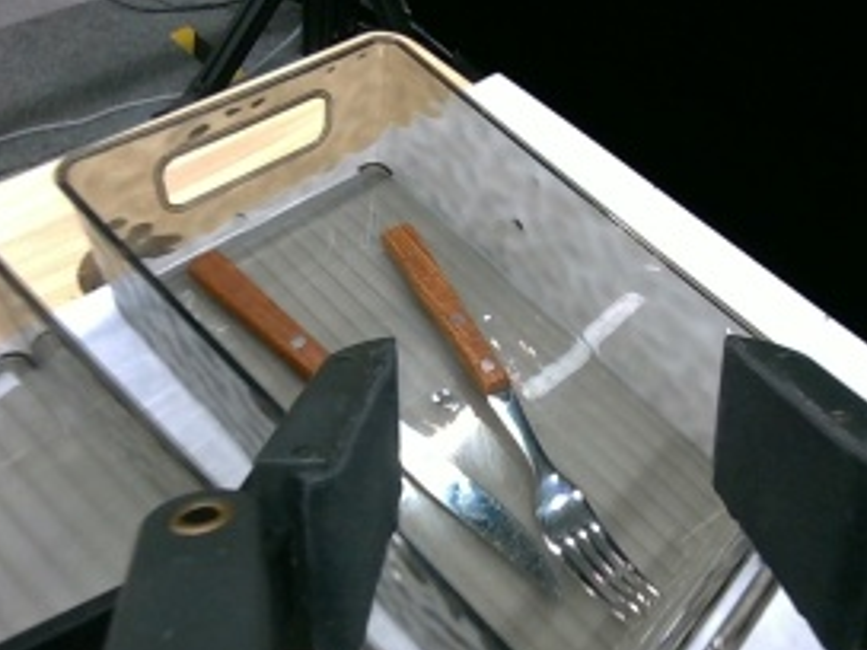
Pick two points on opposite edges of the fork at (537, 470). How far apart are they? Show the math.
Real span ≈ 19.8 cm
Edges: (383, 240), (634, 616)
Span in the image = √((634 - 383)² + (616 - 240)²) = 452 px
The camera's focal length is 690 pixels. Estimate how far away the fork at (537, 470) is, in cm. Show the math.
Distance from the camera = focal length × real span / span in the image = 690 × 19.8 / 452 = 30.2 cm
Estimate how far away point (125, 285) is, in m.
0.248
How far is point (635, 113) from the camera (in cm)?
112.2
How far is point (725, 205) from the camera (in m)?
1.084
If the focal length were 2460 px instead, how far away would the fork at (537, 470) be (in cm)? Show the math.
Distance from the camera = focal length × real span / span in the image = 2460 × 19.8 / 452 = 107.8 cm
